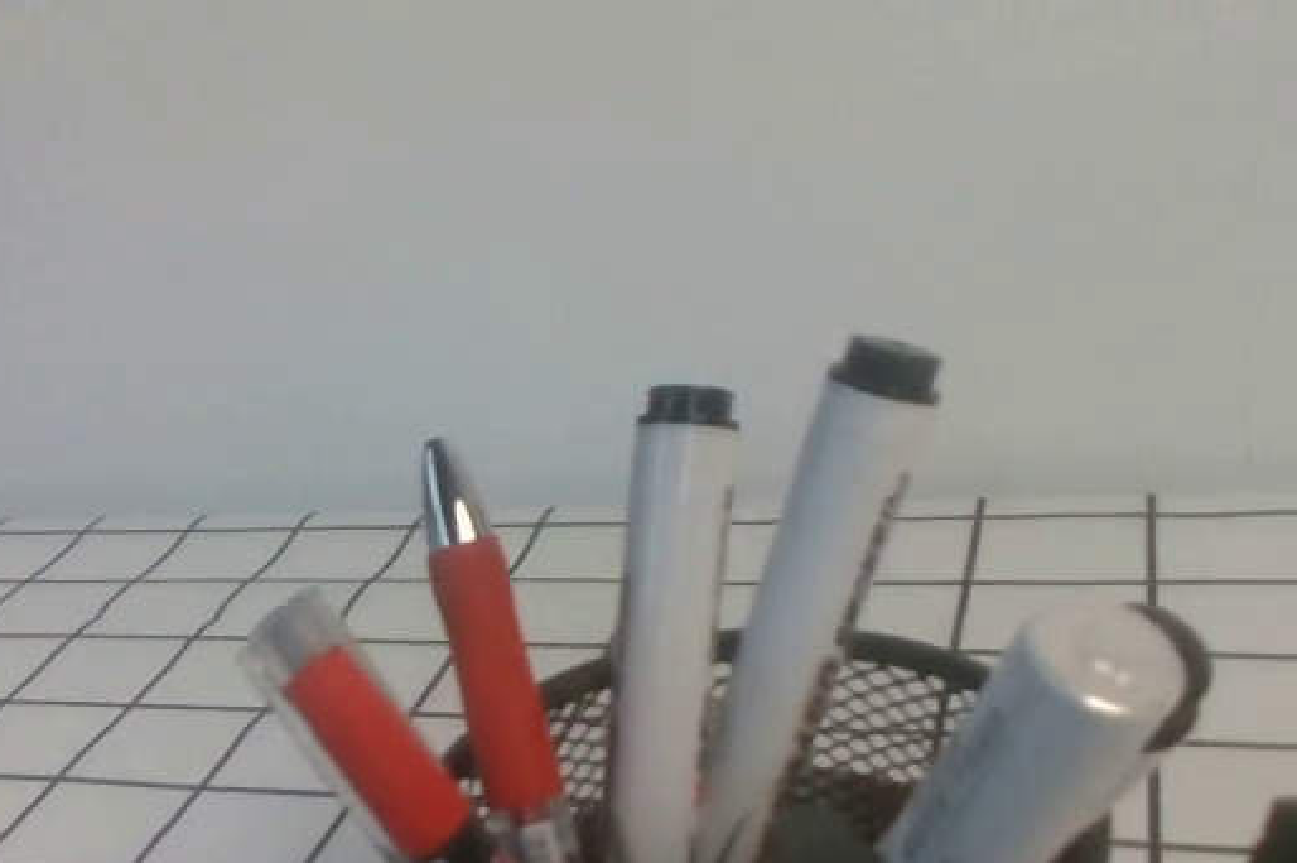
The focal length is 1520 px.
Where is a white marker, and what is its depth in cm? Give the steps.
Pixel: (1035, 755)
Endpoints: (970, 712), (1091, 827)
Size in pixels = √((1091 − 970)² + (827 − 712)²) = 167 px
Real size ≈ 1.6 cm
Depth = focal length × real size ÷ size in pixels = 1520 × 1.6 ÷ 167 = 14.6 cm
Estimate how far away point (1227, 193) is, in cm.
41.9
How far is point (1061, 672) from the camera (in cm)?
14.4
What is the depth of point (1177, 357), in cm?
44.8
